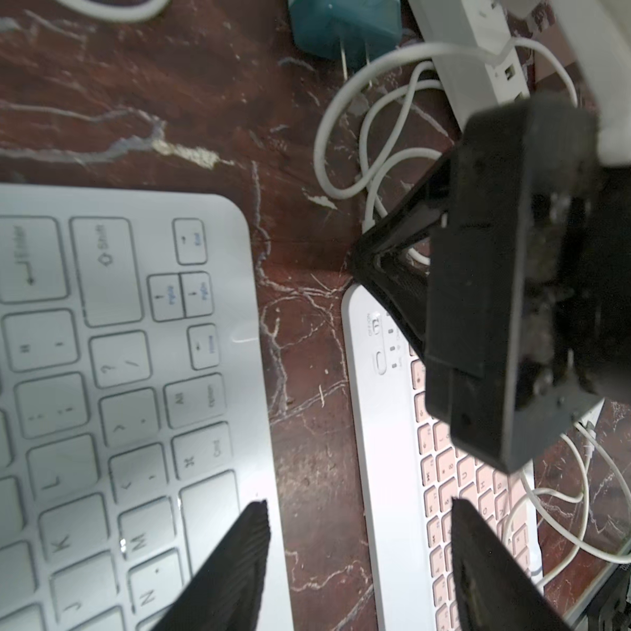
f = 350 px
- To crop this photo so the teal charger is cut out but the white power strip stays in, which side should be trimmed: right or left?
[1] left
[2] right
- 1
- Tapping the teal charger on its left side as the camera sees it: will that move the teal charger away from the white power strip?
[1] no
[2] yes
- 1
